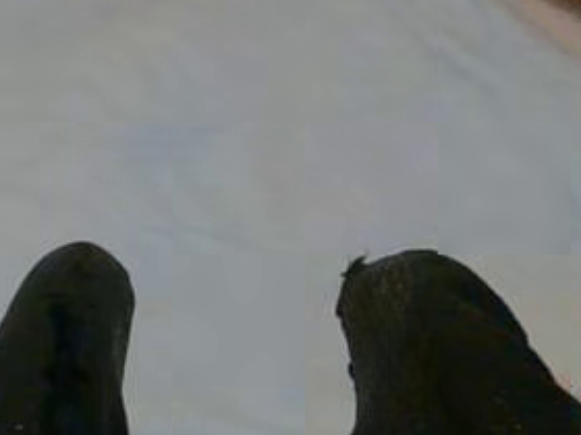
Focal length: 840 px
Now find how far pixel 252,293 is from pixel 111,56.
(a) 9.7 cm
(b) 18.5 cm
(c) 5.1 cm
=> (b)
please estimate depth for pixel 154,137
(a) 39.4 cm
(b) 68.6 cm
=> (a)
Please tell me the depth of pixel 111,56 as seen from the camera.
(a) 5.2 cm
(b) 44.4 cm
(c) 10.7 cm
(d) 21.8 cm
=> (b)
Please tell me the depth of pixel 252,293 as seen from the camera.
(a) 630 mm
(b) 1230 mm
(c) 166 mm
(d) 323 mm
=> (d)
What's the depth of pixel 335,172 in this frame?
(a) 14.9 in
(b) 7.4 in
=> (a)
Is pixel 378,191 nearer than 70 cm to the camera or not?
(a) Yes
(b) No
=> (a)
